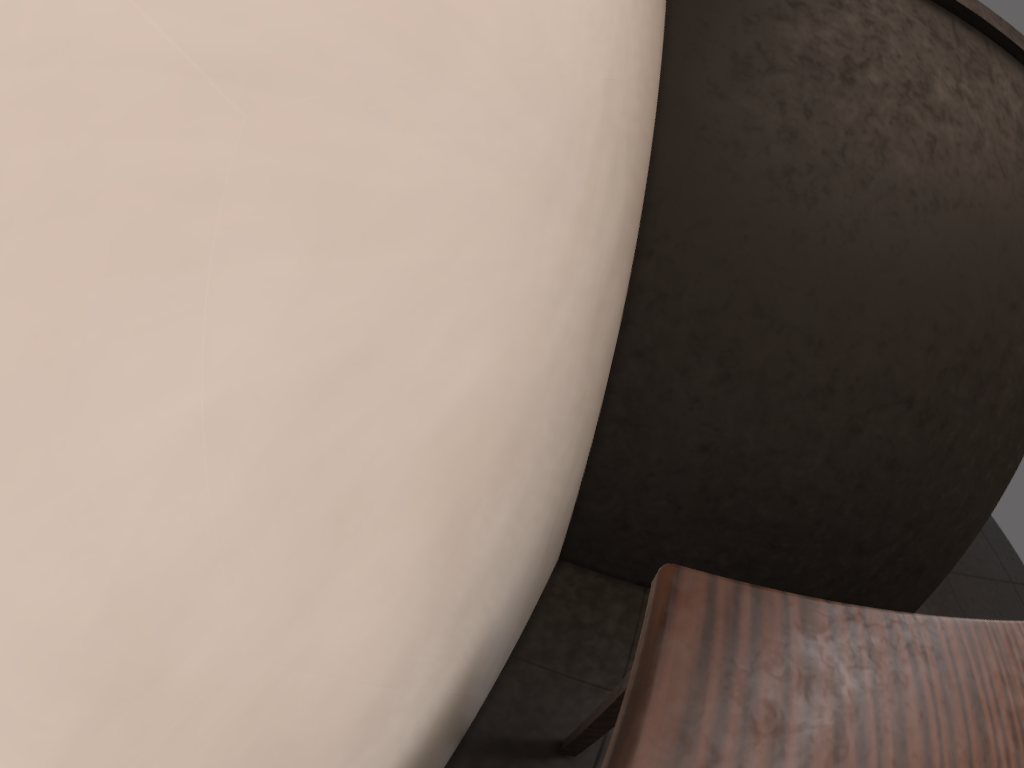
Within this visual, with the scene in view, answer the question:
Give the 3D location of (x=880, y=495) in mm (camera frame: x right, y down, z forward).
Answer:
(1128, 341, 804)

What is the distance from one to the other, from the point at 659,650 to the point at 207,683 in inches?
16.58

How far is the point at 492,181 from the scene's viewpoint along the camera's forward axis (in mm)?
192

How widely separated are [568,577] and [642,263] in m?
1.072

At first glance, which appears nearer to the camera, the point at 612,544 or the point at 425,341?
the point at 425,341

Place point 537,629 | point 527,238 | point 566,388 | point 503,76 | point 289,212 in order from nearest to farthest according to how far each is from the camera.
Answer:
point 289,212, point 503,76, point 527,238, point 566,388, point 537,629

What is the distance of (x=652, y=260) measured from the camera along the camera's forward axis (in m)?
0.904

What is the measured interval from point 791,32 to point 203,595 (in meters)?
1.294

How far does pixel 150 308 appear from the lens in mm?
62

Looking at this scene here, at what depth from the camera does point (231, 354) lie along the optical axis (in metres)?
0.088

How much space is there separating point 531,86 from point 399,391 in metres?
0.196

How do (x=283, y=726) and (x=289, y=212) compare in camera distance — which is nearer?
(x=289, y=212)

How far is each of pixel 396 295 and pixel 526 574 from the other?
0.708 meters

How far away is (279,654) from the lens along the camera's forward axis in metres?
0.123

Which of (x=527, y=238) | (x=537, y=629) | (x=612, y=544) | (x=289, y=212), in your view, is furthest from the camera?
(x=612, y=544)

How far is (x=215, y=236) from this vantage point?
0.073m

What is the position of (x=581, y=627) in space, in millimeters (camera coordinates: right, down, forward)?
(225, 790, 1104)

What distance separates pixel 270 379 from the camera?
0.340ft

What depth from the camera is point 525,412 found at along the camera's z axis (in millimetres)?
375

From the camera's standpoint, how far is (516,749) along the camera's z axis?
715mm

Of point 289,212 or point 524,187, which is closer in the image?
point 289,212

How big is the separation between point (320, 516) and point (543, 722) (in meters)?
1.097

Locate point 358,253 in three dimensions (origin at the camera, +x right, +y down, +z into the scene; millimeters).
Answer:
(-53, -45, 124)
